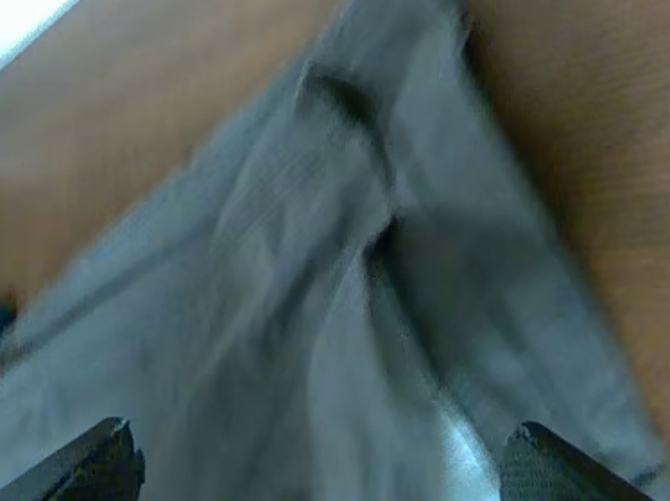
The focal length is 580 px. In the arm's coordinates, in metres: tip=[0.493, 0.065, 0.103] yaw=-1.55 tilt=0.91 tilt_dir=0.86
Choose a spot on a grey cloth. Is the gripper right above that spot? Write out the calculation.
Grey cloth: at (326, 310)
Where the gripper would land: (565, 390)
Error right in the image ≈ -0.086 m
Error up in the image ≈ 0.023 m
Image right, in the arm's axes = (cos(yaw), sin(yaw)) = (cos(-1.55), sin(-1.55)) = (0.021, -1.000)
Image up, in the arm's axes = (-sin(yaw), cos(yaw)) = (1.000, 0.021)
Move = error right × image right + error up × image up = -0.086 × (0.021, -1.000) + 0.023 × (1.000, 0.021) = (0.021, 0.086) m
Goal = tip + move = (0.493, 0.065) + (0.021, 0.086) = (0.514, 0.151) m
Length of the move = √(0.021² + 0.086²) = 0.089 m
Lined up (within 0.02 m)? 0.089 ≥ 0.02, so no
